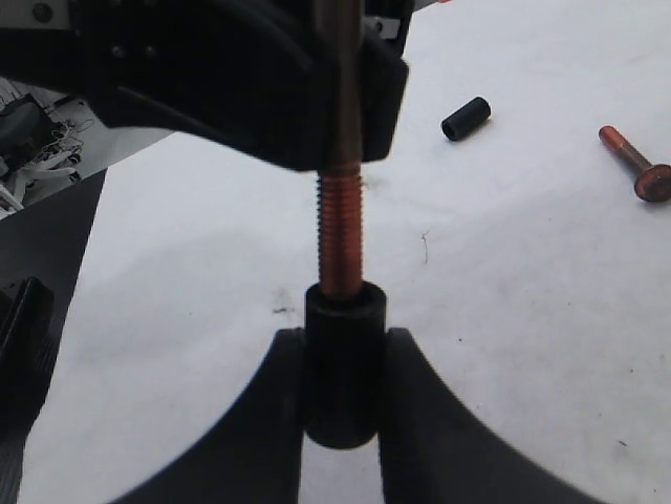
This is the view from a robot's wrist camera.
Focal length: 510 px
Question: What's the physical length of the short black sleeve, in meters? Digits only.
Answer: 0.037

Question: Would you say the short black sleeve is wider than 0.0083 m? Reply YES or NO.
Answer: YES

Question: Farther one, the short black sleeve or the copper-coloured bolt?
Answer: short black sleeve

